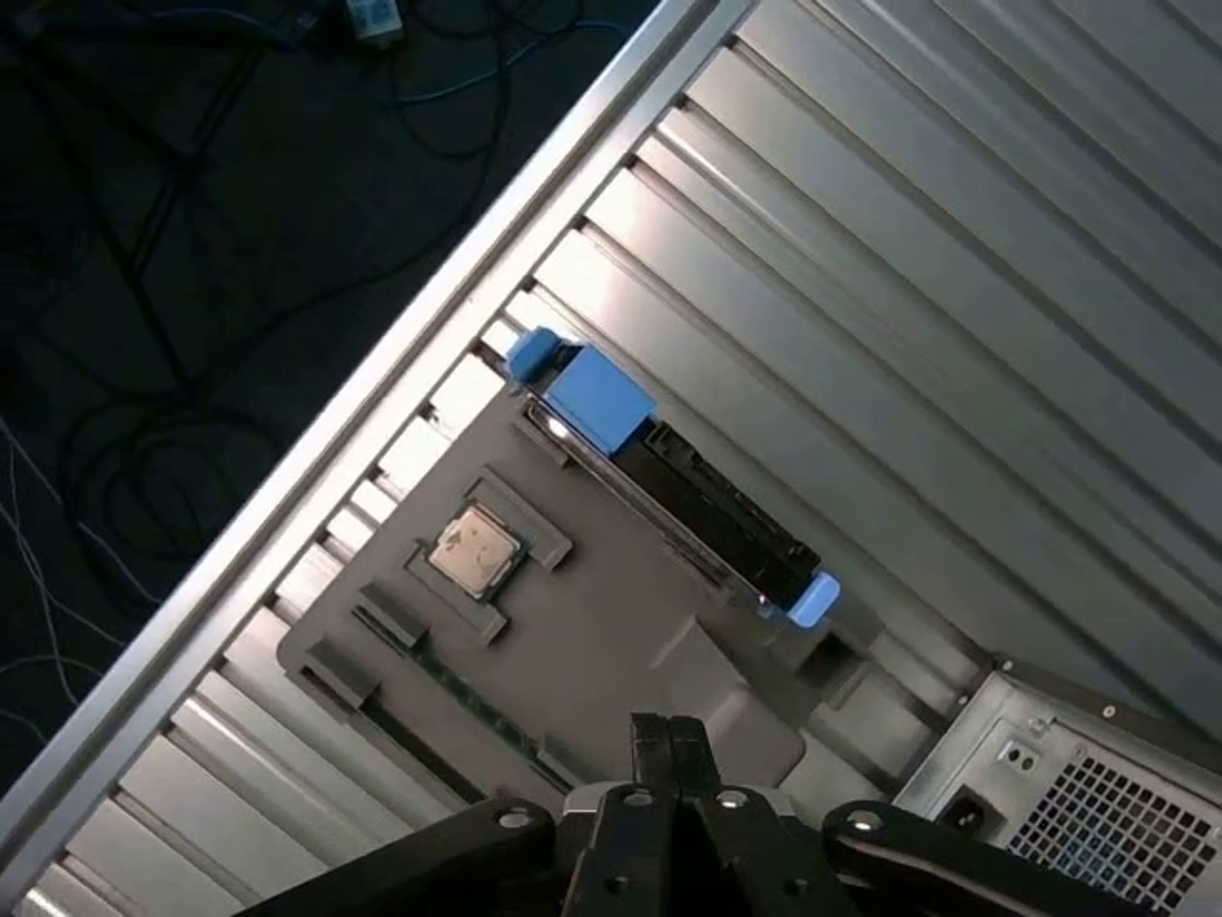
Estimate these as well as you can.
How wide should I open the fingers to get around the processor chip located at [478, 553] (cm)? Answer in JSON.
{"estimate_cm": 3.5}
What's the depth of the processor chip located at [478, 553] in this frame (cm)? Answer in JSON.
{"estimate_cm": 35.1}
